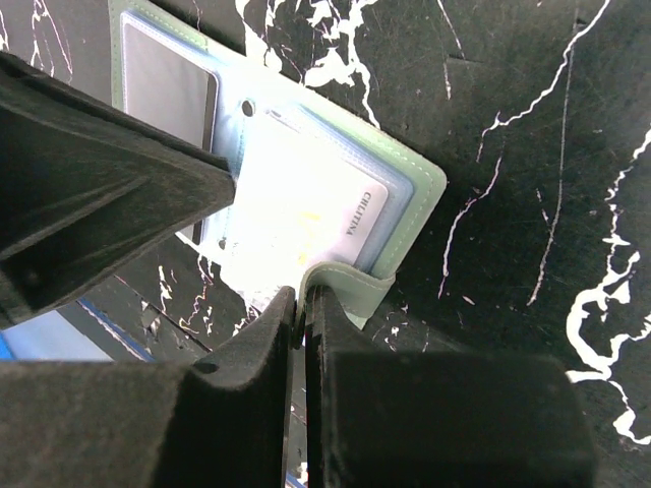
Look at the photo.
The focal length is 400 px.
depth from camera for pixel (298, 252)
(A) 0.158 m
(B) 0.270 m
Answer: A
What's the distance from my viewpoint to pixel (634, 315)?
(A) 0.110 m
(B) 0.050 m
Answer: A
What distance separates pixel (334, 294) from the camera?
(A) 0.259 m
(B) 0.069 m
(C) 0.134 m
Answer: C
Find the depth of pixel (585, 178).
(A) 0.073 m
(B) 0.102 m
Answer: B
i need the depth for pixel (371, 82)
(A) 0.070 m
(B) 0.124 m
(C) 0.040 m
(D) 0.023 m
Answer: B
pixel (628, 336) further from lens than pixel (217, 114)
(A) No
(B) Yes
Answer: A
